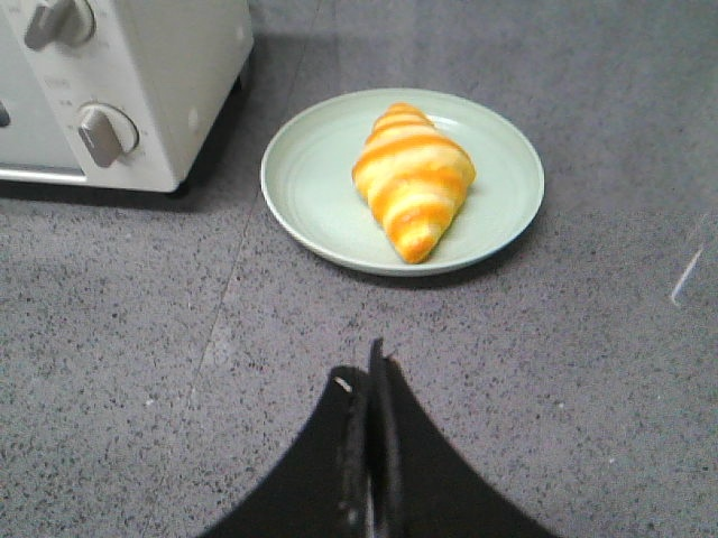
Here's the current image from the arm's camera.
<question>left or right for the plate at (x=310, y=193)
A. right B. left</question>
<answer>B</answer>
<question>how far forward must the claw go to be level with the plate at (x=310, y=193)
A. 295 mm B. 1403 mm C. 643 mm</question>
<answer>A</answer>
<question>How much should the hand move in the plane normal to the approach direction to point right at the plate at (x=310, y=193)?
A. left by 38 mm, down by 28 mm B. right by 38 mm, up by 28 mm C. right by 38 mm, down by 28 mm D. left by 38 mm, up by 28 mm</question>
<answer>A</answer>
